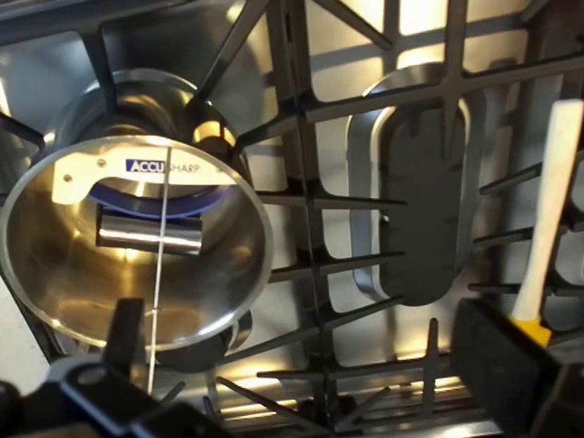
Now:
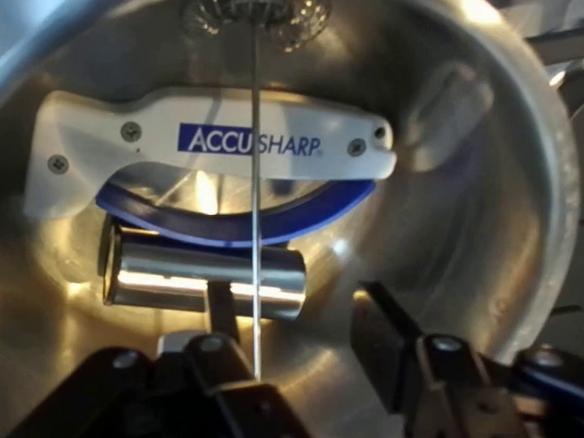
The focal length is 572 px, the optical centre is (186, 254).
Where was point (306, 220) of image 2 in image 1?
[200, 204]
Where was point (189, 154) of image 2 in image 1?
[131, 173]
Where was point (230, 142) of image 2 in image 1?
[152, 167]
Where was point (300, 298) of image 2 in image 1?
[198, 244]
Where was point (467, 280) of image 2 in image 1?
[256, 241]
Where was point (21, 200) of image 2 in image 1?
[51, 195]
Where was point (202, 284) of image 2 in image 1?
[144, 236]
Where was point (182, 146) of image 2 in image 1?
[127, 169]
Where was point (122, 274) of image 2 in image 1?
[102, 231]
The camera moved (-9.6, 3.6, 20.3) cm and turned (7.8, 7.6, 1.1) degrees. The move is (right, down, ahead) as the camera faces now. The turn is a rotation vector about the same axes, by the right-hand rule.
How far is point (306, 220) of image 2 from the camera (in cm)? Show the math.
Same point in image 1: (200, 204)
Lens distortion: small
Corrected for the turn = (200, 204) rotated by (-7.8, -7.6, -1.1) degrees = (124, 283)
Parallax in x = 124 - 306 = -182 px
Pixels from centre = 124 - 186 = -62 px
Depth = (focal length * move right - pixels from centre * move ahead) / parallax = (572 * (-9.6) - (-62) * 20.3) / (-182) = (-5491.2 - (-1258.6)) / (-182) = -4232.6 / (-182) = 23.3 cm
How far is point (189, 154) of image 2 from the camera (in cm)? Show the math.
Same point in image 1: (131, 173)
Lens distortion: small
Corrected for the turn = (131, 173) rotated by (-7.8, -7.6, -1.1) degrees = (53, 252)
Parallax in x = 53 - 189 = -136 px
Pixels from centre = 53 - 186 = -133 px
Depth = (focal length * move right - pixels from centre * move ahead) / parallax = (572 * (-9.6) - (-133) * 20.3) / (-136) = (-5491.2 - (-2699.9)) / (-136) = -2791.3 / (-136) = 20.5 cm
